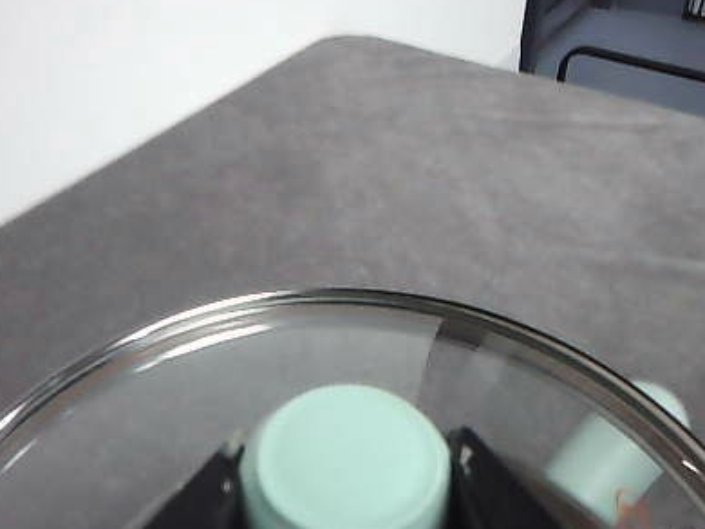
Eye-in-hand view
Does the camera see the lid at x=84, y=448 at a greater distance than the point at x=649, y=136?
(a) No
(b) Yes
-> a
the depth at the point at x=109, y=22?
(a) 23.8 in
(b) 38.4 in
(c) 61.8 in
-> a
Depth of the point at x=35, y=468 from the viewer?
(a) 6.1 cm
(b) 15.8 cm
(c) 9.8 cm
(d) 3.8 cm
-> b
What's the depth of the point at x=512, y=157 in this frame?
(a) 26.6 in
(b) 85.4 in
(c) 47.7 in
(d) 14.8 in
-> a
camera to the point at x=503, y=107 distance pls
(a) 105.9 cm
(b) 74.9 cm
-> b
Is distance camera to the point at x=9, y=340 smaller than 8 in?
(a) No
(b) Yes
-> a
